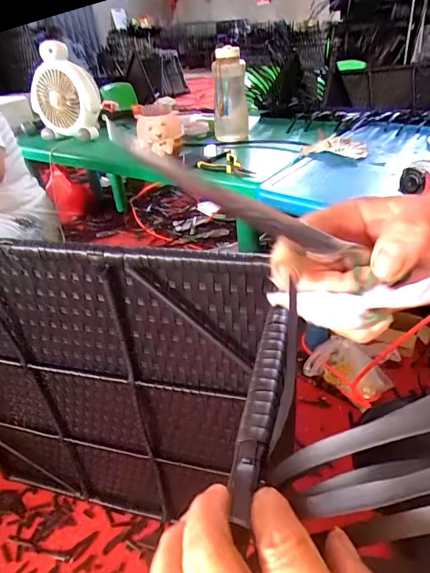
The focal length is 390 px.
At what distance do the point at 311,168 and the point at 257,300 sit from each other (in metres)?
0.599

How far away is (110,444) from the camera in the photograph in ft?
2.252

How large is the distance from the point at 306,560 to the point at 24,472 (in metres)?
0.905

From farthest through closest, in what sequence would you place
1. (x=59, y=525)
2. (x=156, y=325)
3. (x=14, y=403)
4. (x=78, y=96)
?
(x=78, y=96) > (x=59, y=525) > (x=14, y=403) > (x=156, y=325)

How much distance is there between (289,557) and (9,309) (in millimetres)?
524

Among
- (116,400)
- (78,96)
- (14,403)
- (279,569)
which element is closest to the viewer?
(279,569)

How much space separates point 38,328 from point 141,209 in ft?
5.699

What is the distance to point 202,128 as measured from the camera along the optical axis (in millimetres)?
1341

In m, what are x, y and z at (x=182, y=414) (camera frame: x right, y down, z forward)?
(-0.047, 0.189, 0.579)

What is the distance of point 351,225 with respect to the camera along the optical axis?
0.725 feet

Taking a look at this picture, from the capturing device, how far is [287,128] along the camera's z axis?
1.377 meters

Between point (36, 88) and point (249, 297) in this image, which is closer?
point (249, 297)

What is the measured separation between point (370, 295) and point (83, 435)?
642mm

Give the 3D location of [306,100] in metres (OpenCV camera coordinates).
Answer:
(0.335, -0.679, 1.438)

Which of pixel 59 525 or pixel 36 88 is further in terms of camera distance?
pixel 36 88

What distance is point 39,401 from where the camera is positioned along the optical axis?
67.9 centimetres

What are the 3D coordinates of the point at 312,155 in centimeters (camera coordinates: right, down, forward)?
(24.8, -33.5, 100.3)

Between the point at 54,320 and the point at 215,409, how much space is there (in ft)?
0.834

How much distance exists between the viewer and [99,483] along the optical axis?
31.00 inches

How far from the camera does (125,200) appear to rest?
2298 millimetres

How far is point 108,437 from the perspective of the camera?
67.8 cm

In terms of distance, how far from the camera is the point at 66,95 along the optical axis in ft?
4.588

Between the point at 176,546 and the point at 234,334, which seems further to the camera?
the point at 234,334
